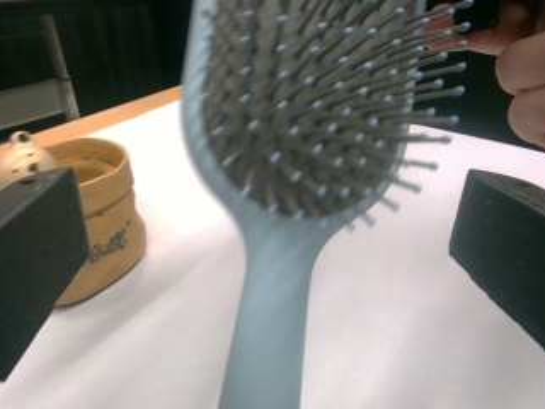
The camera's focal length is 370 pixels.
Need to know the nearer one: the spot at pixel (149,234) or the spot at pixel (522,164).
The spot at pixel (149,234) is closer.
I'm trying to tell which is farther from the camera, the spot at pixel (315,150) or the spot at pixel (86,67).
The spot at pixel (86,67) is deeper.
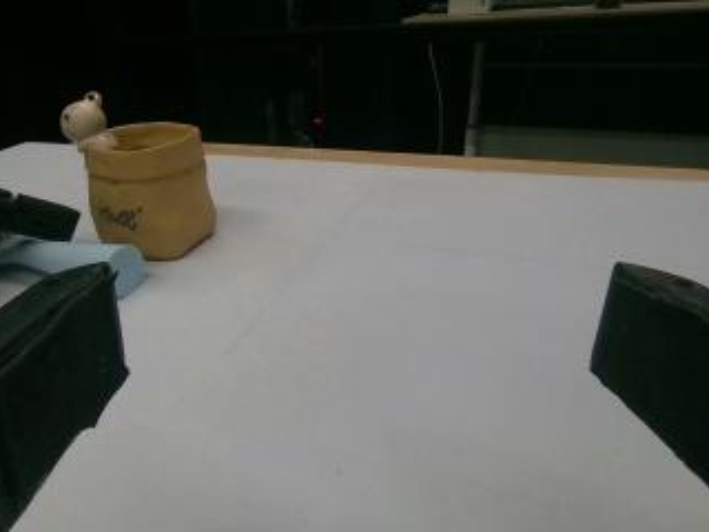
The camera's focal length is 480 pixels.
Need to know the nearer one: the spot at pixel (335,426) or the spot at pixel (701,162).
The spot at pixel (335,426) is closer.
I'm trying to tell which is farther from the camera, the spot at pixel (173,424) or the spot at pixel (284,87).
The spot at pixel (284,87) is deeper.
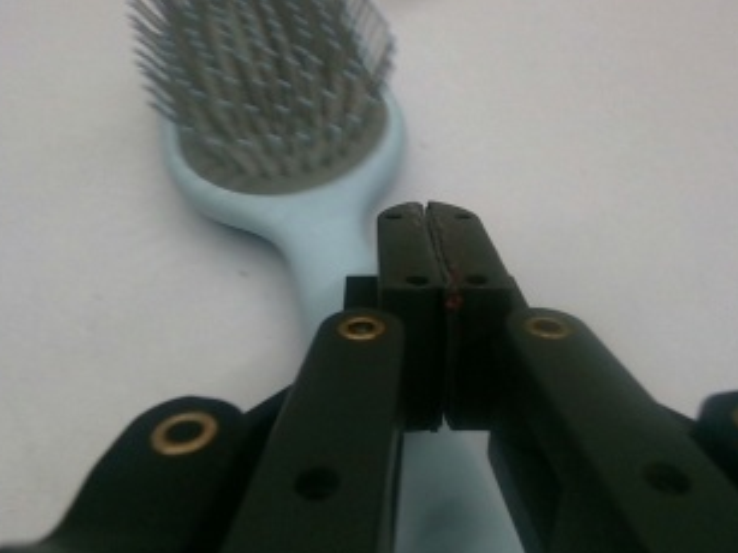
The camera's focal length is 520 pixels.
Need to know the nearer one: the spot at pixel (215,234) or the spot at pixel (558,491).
The spot at pixel (558,491) is closer.
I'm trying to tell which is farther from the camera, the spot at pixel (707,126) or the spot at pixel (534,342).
The spot at pixel (707,126) is deeper.
